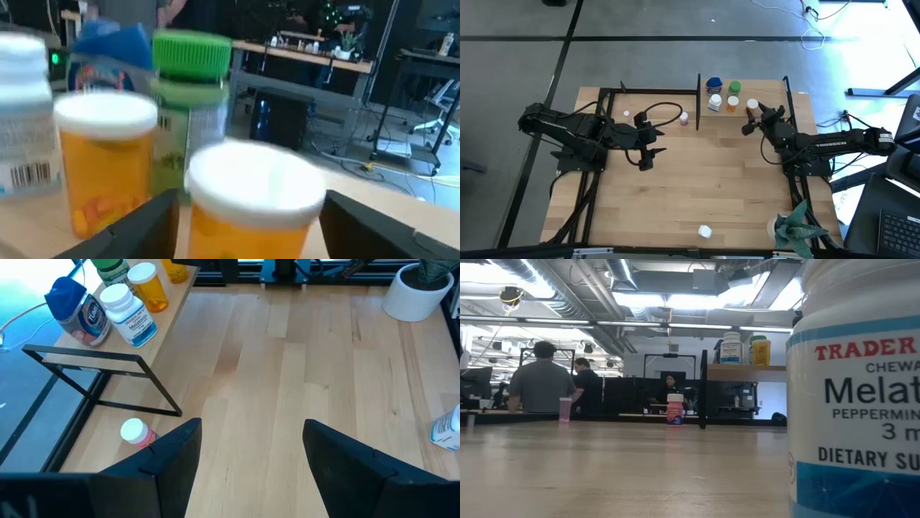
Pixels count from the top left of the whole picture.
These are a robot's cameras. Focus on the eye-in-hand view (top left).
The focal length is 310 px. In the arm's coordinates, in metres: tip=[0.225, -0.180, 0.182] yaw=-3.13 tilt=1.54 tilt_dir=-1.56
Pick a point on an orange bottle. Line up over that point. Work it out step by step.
Orange bottle: at (250, 230)
Where the gripper would land: (250, 203)
Offset right in the picture ≈ -0.002 m
Offset up in the picture ≈ -0.022 m
Picture right, in the arm's axes = (cos(yaw), sin(yaw)) = (cos(-3.13), sin(-3.13)) = (-1.000, -0.012)
Picture up, in the arm's axes = (-sin(yaw), cos(yaw)) = (0.012, -1.000)
Move = offset right · picture right + offset up · picture up = -0.002 · (-1.000, -0.012) + (-0.022) · (0.012, -1.000) = (0.002, 0.022) m
Goal = tip + move = (0.225, -0.180) + (0.002, 0.022) = (0.227, -0.158) m
Length of the move = √(0.002² + 0.022²) = 0.022 m
Lined up already (within 0.02 m)? 0.022 ≥ 0.02, so no
